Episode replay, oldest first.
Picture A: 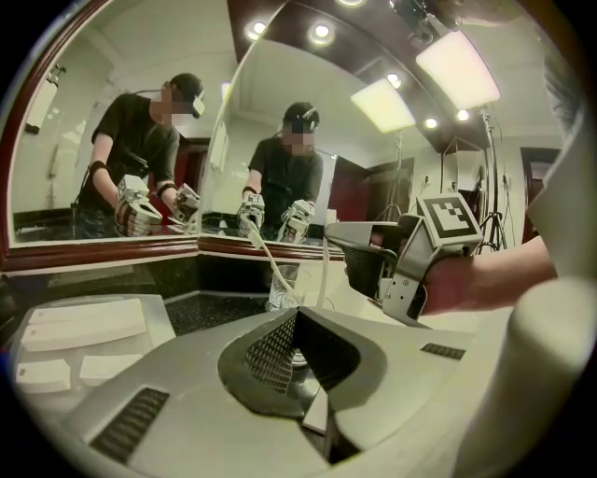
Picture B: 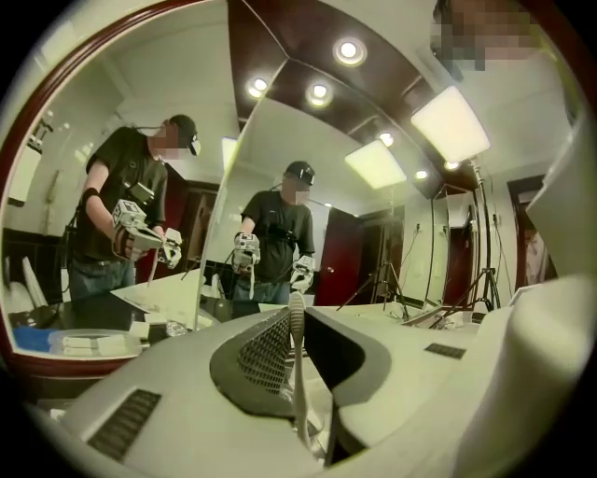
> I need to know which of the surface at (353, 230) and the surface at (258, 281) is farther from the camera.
The surface at (353, 230).
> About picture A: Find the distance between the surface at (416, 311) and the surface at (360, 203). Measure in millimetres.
Around 2193 millimeters.
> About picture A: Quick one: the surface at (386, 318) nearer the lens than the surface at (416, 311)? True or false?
False.
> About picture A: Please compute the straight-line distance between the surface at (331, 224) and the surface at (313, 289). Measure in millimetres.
Around 237 millimeters.
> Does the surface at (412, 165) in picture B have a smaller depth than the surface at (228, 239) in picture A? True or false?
False.
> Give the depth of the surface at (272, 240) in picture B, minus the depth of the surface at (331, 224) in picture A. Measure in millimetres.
725 millimeters.
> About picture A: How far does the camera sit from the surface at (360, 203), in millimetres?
Around 2032 millimeters.
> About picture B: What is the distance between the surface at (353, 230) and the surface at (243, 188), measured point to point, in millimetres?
Around 1735 millimeters.
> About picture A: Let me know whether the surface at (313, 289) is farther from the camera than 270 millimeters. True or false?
True.
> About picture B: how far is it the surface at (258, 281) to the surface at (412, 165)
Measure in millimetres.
Around 1480 millimeters.
